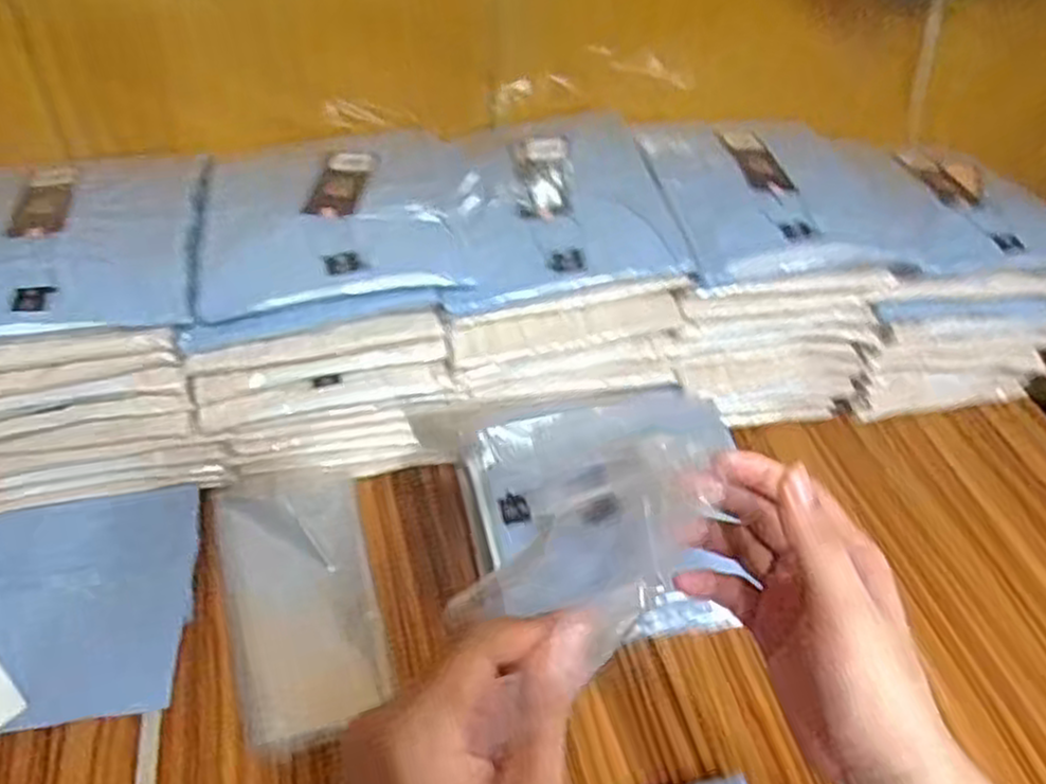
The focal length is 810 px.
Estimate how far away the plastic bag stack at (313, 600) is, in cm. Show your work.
Endpoints: (280, 479), (322, 740)
Real size ≈ 22.1 cm
Apparent size = √((322 - 280)² + (740 - 479)²) = 264 px
Distance = focal length × real size / apparent size = 810 × 22.1 / 264 = 67.8 cm
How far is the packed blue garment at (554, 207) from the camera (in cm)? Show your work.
Endpoints: (455, 217), (674, 217)
Real size ≈ 20.0 cm
Apparent size = 674 - 455 = 219 px
Distance = focal length × real size / apparent size = 810 × 20.0 / 219 = 74.0 cm
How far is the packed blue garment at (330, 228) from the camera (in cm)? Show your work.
Endpoints: (199, 242), (449, 203)
Real size ≈ 22.0 cm
Apparent size = √((449 - 199)² + (242 - 203)²) = 253 px
Distance = focal length × real size / apparent size = 810 × 22.0 / 253 = 70.4 cm
